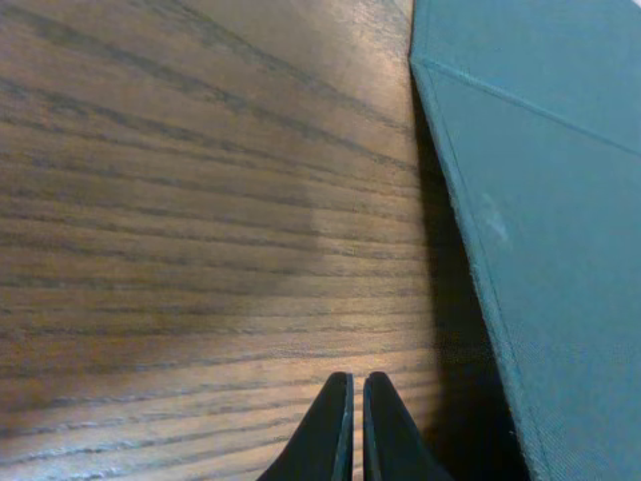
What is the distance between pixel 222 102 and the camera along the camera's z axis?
0.11 meters

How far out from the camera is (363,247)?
0.14 meters

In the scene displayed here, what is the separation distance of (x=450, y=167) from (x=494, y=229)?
0.02m

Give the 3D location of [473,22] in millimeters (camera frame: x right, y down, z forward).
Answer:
(55, -79, 152)

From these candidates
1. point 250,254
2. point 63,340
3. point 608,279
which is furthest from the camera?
point 608,279

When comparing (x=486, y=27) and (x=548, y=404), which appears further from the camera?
(x=486, y=27)

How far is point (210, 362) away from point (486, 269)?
7.5 cm

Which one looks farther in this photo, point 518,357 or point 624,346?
point 624,346

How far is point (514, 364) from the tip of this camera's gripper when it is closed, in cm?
4.0

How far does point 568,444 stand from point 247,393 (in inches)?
3.16

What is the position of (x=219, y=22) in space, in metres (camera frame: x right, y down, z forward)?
(-0.024, -0.053, 0.108)

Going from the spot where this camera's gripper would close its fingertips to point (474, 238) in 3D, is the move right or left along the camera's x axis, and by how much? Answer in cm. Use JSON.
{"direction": "right", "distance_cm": 3.4}

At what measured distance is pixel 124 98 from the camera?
0.323 ft

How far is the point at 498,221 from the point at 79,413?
0.379ft

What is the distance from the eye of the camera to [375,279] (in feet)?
0.45

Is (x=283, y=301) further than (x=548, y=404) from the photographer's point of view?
Yes

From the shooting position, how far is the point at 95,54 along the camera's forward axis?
9.5 cm

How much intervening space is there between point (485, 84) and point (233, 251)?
0.11m

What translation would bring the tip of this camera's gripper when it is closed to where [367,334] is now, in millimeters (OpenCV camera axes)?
(8, -4, 43)

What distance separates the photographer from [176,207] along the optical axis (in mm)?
106

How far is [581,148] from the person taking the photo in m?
0.18

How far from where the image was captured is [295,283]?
0.12 meters

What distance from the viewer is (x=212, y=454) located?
114mm

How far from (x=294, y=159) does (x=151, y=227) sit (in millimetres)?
41

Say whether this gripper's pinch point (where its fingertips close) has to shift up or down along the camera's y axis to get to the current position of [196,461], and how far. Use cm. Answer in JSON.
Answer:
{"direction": "down", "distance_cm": 2.2}

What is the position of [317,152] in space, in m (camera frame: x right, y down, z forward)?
(-0.001, -0.025, 0.124)

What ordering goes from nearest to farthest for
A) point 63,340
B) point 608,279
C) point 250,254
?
point 63,340 < point 250,254 < point 608,279
